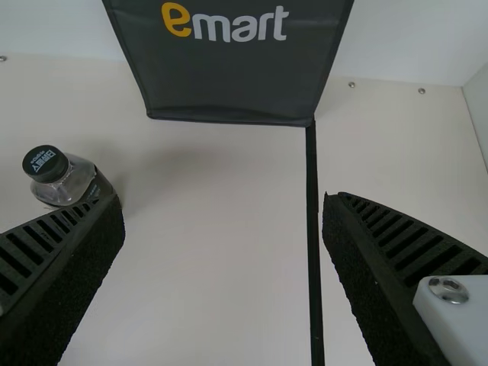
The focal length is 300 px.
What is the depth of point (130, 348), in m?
0.386
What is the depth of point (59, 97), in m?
0.552
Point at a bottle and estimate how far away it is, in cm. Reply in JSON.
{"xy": [66, 179], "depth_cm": 33.1}
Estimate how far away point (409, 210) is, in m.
0.483
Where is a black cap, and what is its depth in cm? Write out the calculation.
Pixel: (44, 164)
Edge pixels: (31, 150), (59, 178)
Size in pixels = √((59 - 31)² + (178 - 150)²) = 40 px
Real size ≈ 4.2 cm
Distance from the camera = focal length × real size / size in pixels = 300 × 4.2 / 40 = 31.5 cm
